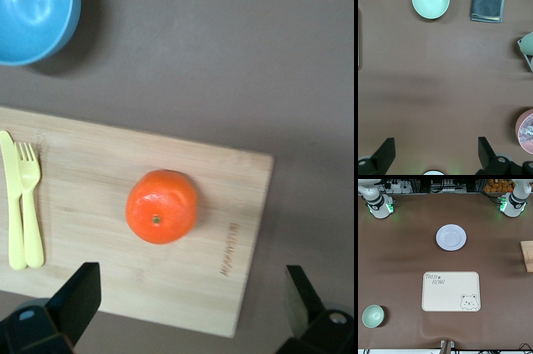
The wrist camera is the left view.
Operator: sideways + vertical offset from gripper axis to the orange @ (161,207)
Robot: 40mm to the left, then 8mm up
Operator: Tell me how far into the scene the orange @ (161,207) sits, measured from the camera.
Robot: 303mm
